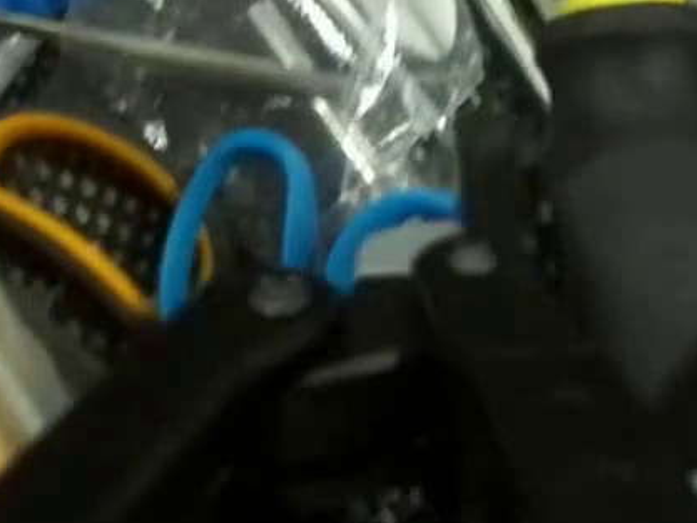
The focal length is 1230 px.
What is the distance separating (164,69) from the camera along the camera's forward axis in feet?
1.054

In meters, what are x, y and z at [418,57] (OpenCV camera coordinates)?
(0.017, -0.048, 0.288)

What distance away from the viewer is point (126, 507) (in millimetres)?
93

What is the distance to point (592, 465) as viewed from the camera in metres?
0.088

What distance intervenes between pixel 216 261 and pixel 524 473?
0.668 feet

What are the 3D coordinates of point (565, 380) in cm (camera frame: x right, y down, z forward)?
(1.7, 0.9, 9.8)

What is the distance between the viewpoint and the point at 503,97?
0.942ft

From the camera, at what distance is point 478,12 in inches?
11.42

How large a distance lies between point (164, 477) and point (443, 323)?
30 millimetres

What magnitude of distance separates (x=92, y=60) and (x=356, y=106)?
0.091m

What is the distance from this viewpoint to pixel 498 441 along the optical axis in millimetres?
91

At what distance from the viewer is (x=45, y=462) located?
0.326 feet

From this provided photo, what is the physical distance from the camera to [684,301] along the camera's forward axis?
0.140m

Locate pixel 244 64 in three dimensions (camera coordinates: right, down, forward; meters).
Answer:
(-0.025, -0.048, 0.299)

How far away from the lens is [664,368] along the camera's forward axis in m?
0.138

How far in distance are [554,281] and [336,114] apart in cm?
14.7
